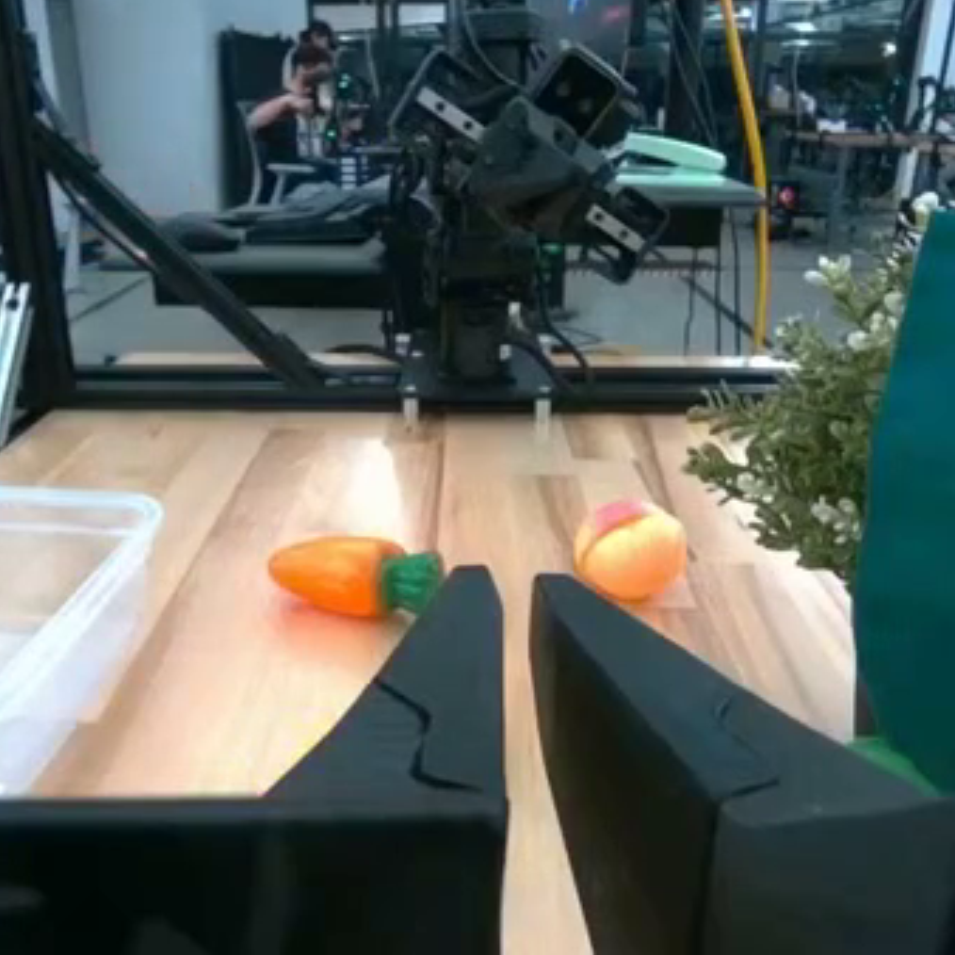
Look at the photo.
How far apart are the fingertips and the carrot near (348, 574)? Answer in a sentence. Distance from the claw tips to the carrot near (348, 574) is estimated at 34.2 cm.
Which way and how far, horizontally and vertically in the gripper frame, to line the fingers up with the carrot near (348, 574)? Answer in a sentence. The in-plane displacement from the gripper axis to the carrot near (348, 574) amounts to 4.0 cm left and 15.6 cm down.
